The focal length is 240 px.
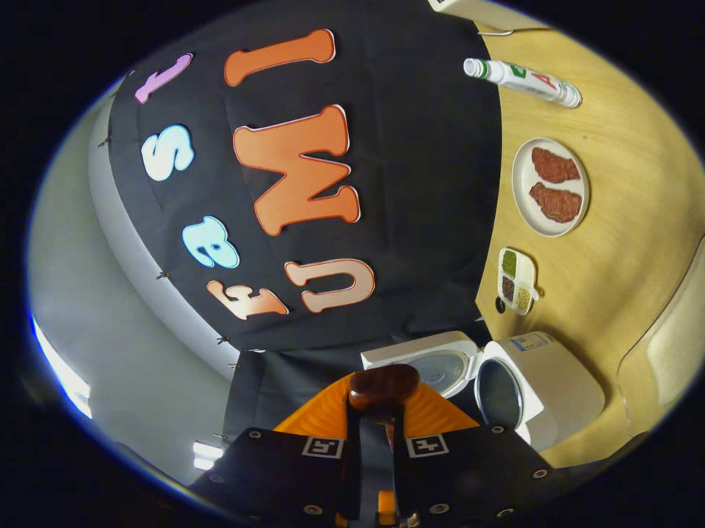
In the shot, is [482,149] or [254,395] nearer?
[482,149]

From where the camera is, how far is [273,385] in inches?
41.03

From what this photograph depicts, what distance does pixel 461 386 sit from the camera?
447mm

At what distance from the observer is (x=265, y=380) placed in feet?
3.49

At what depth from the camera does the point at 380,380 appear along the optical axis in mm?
100

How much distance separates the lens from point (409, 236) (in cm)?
71.5

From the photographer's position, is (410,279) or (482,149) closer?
(482,149)

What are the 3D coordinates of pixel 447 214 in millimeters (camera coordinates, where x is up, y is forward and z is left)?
(172, 657, -285)

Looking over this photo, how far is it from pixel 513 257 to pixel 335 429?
611 millimetres

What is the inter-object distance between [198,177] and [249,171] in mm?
188

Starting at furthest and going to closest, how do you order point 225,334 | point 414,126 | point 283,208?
point 225,334, point 283,208, point 414,126

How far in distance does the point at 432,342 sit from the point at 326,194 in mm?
494

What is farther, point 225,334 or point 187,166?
point 225,334

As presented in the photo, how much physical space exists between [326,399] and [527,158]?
54.6 cm

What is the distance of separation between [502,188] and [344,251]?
52.4 cm

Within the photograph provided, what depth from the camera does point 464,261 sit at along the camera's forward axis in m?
0.79

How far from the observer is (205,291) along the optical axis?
0.83 metres

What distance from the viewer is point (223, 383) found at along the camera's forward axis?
53.54 inches

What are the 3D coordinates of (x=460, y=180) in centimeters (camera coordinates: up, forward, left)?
(27.0, 57.5, -30.0)

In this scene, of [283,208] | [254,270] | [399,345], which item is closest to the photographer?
[399,345]

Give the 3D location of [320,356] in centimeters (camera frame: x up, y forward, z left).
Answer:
(-51.9, 108.8, 16.7)

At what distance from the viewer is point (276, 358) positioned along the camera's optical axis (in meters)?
1.11

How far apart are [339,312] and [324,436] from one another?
2.881 feet
